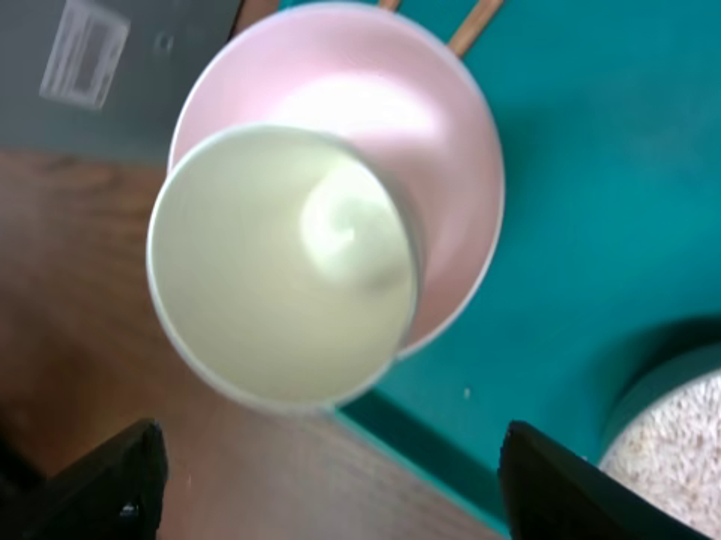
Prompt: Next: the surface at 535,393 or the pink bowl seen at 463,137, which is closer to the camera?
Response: the pink bowl seen at 463,137

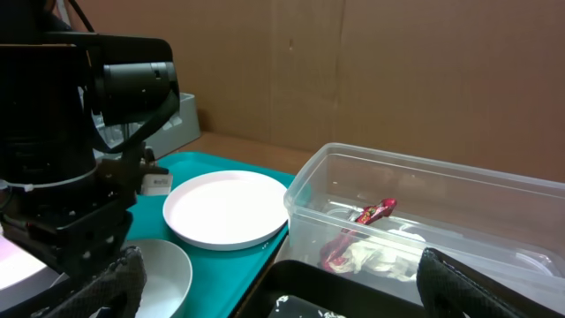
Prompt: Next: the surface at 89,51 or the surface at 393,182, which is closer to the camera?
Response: the surface at 89,51

